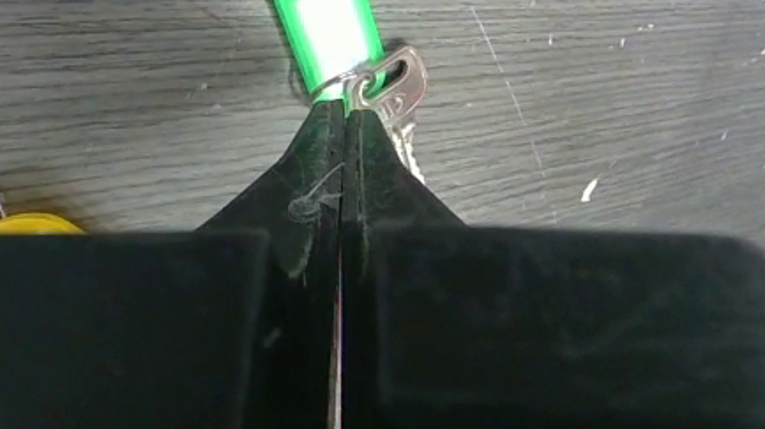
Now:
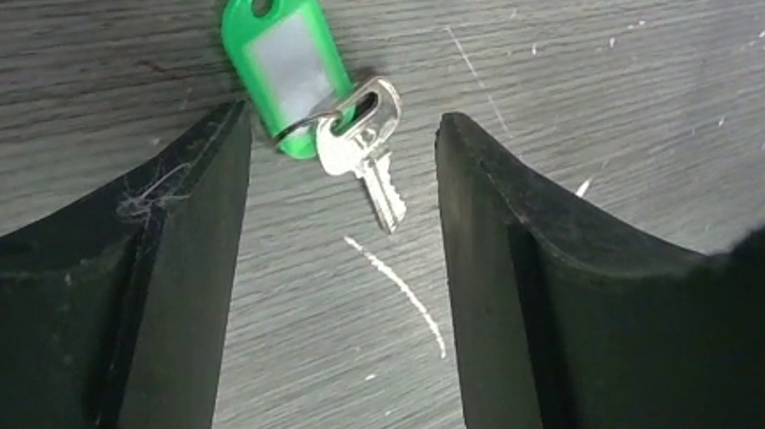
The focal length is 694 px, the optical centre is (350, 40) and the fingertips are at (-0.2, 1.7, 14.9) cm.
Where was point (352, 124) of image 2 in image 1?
[382, 90]
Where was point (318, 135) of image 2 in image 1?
[351, 94]
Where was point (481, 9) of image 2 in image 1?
out of view
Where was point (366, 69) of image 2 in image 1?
[397, 40]
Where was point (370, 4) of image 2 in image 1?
out of view
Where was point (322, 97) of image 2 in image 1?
[357, 61]
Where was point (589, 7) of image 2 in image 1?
[602, 5]
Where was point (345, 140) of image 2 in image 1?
[375, 104]
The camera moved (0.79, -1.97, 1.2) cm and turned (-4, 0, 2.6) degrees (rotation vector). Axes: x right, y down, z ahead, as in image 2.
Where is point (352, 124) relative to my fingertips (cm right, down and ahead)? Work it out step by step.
In image 1: (382, 90)
Lens distortion: small
With the camera's turn undone = (382, 90) rotated by (4, 0, -2.6) degrees = (383, 40)
Parallax in y = 40 - 124 = -84 px
Pixels from centre = 40 - 40 = 0 px
Depth = (focal length * move down - pixels from centre * move ahead) / parallax = (694 * (-1.97) - 0 * 1.2) / (-84) = (-1367.18 - 0) / (-84) = -1367.18 / (-84) = 16.3 cm
Right of the camera = (x - centre x) * depth / focal length = (352 - 350) * 16.3 / 694 = 0.0 cm
Down from the camera = (y - centre y) * depth / focal length = (124 - 40) * 16.3 / 694 = 2.0 cm
Offset = (right, down, depth) - fingertips = (0.0, 2.0, 16.3) - (-0.2, 1.7, 14.9) = (0.2, 0.3, 1.4) cm
Between the fingers? maybe
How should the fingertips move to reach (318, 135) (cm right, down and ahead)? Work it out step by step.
In image 1: (351, 94)
Lens distortion: small
With the camera's turn undone = (351, 94) rotated by (4, 0, -2.6) degrees = (352, 45)
Parallax in y = 45 - 135 = -90 px
Pixels from centre = 45 - 40 = 5 px
Depth = (focal length * move down - pixels from centre * move ahead) / parallax = (694 * (-1.97) - 5 * 1.2) / (-90) = (-1367.18 - 6) / (-90) = -1373.18 / (-90) = 15.3 cm
Right of the camera = (x - centre x) * depth / focal length = (318 - 350) * 15.3 / 694 = -0.7 cm
Down from the camera = (y - centre y) * depth / focal length = (135 - 40) * 15.3 / 694 = 2.1 cm
Offset = (right, down, depth) - fingertips = (-0.7, 2.1, 15.3) - (-0.2, 1.7, 14.9) = (-0.5, 0.4, 0.4) cm
Between the fingers? yes
